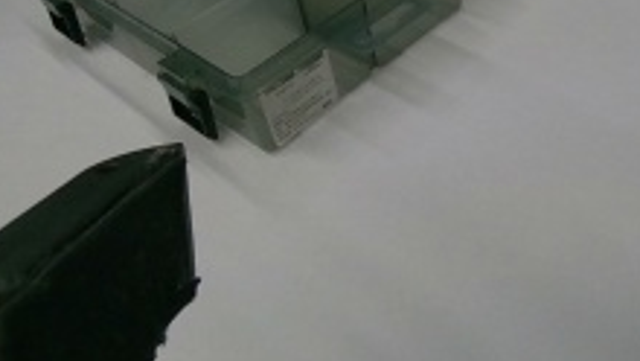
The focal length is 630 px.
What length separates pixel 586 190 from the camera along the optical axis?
215 mm

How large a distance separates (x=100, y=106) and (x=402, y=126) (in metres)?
0.145

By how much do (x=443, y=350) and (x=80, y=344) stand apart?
138 mm

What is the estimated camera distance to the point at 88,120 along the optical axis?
0.306 meters

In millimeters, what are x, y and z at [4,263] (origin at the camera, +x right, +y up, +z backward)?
(-30, -8, -68)

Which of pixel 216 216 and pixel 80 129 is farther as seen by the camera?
pixel 80 129

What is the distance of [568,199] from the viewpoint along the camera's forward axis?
21.4cm

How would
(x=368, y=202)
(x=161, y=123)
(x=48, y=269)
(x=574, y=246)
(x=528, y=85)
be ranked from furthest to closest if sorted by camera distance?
(x=161, y=123) > (x=528, y=85) > (x=368, y=202) > (x=574, y=246) > (x=48, y=269)

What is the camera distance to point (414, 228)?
0.733 feet

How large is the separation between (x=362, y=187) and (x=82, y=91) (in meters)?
0.159

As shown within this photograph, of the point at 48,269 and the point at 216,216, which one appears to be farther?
the point at 216,216

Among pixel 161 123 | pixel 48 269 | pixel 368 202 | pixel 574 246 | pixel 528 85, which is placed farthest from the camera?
pixel 161 123

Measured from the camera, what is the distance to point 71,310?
0.234 feet

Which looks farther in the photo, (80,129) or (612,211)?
(80,129)

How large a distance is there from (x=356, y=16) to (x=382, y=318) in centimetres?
12.0

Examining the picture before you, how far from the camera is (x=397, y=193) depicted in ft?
0.774

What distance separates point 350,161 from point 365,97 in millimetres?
38

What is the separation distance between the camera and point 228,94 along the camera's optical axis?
245 mm

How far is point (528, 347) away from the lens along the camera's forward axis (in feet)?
0.607

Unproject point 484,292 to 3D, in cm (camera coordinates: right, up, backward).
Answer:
(5.3, -3.6, -20.0)

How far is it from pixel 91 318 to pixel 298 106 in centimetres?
18.9

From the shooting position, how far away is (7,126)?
0.317 m

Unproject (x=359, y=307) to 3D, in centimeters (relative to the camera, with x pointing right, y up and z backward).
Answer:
(1.4, -4.0, -20.9)
